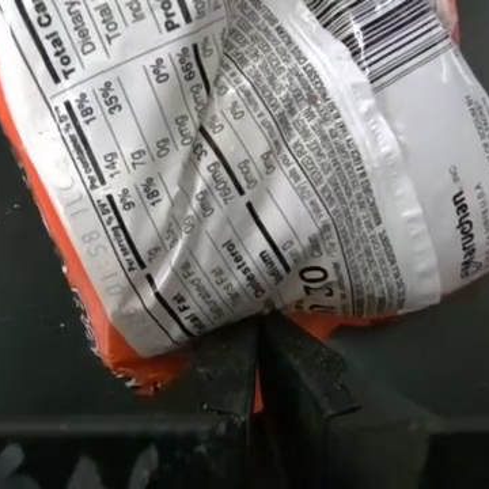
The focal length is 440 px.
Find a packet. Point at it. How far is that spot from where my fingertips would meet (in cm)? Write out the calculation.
Where the fingertips would meet: at (256, 325), depth: about 11.0 cm
Packet: at (273, 160), depth: about 8.4 cm
Ahead = object depth - fingertip depth = 8.4 - 11.0 = -2.6 cm
Right of the fingertips: about 0.1 cm
Down from the fingertips: about -3.6 cm
Distance = sqrt(ahead^2 + right^2 + down^2) = sqrt((-2.6)^2 + 0.1^2 + (-3.6)^2) = 4.4 cm
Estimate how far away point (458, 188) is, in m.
0.089
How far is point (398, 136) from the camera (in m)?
0.086
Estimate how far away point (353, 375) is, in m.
0.070
